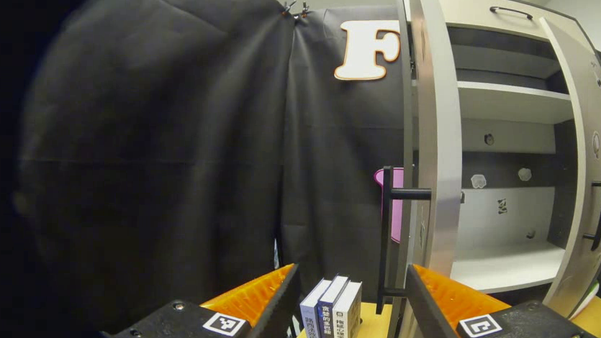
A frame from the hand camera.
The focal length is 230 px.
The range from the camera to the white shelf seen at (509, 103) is 34.1 centimeters.
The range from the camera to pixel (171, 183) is 45.5 centimeters.
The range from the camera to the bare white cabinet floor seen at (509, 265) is 32.4 centimeters.
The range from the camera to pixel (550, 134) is 37.2 centimeters.
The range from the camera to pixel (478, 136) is 50.7 centimeters.
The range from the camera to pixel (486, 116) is 46.3 centimeters.
